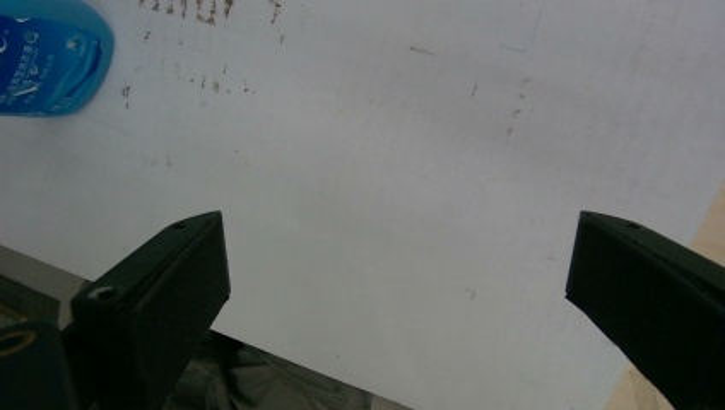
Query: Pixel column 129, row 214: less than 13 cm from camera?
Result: No.
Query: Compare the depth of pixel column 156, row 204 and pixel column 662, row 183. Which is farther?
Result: As for pixel column 156, row 204 and pixel column 662, row 183, the farther away is pixel column 156, row 204.
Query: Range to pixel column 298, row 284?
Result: Pixel column 298, row 284 is at a depth of 27.1 cm.
